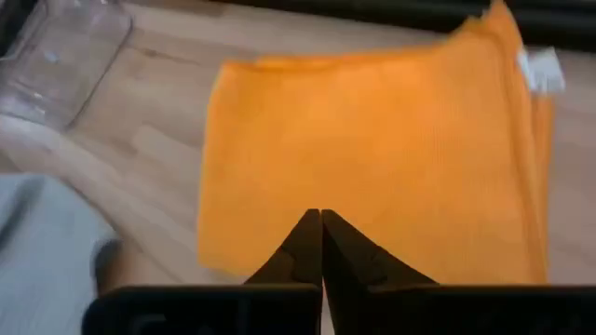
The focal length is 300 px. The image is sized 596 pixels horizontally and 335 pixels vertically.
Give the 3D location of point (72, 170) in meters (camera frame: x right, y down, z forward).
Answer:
(-0.225, 0.001, 0.302)

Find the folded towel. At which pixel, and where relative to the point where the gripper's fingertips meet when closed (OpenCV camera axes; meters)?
(372, 158), offset (0.034, -0.025, 0.064)

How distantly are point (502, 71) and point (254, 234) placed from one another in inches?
6.58

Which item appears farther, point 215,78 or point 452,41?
point 215,78

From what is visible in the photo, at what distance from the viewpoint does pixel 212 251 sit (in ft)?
0.657

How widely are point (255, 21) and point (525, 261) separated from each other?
9.99 inches

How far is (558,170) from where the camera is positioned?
0.150 metres

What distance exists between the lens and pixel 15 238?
0.948ft

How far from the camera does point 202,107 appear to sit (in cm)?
25.7

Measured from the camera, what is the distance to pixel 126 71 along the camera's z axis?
0.314 metres

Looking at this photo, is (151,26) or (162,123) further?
(151,26)

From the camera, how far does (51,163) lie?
1.046ft

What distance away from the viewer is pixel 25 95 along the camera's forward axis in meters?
0.382

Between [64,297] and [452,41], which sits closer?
[452,41]

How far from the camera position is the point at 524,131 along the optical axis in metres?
0.148

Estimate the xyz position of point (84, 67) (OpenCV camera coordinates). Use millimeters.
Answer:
(-245, -120, 348)

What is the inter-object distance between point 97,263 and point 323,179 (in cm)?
19.2

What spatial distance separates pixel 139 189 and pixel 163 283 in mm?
85
